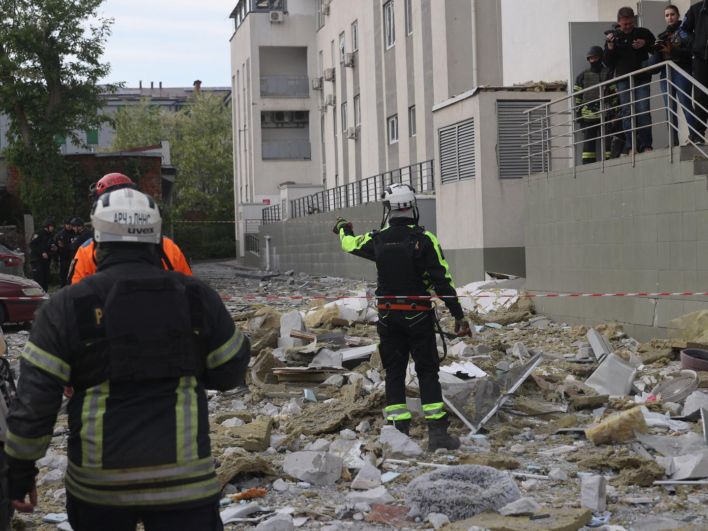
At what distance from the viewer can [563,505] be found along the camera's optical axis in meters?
4.96

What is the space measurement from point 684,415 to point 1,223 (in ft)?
89.0

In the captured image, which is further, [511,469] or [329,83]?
[329,83]

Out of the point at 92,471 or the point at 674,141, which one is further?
the point at 674,141

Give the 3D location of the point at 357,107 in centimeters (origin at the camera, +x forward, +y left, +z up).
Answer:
(3504, -13, 646)

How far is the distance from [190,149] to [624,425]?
178 ft

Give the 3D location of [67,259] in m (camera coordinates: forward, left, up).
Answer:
(14.81, 4.98, 0.11)

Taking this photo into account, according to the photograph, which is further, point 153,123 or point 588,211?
point 153,123

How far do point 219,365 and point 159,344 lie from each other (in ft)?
0.92

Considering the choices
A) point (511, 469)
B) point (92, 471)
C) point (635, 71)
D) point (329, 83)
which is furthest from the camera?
point (329, 83)

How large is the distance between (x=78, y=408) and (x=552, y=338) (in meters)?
9.58

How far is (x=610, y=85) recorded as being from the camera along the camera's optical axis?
1186 centimetres

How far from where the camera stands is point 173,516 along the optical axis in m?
2.82

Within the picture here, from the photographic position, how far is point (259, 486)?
5.66 metres

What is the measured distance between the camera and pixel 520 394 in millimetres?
8150

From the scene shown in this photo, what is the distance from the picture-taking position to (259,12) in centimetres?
4565

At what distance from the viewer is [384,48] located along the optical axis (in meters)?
29.7

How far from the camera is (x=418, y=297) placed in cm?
661

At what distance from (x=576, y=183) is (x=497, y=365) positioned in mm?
3798

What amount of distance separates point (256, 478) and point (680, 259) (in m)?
6.20

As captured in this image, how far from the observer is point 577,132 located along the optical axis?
12568 millimetres

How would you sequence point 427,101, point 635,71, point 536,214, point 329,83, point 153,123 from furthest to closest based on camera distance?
1. point 153,123
2. point 329,83
3. point 427,101
4. point 536,214
5. point 635,71

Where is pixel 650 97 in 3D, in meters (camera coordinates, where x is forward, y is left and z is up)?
(10.35, -3.56, 2.02)
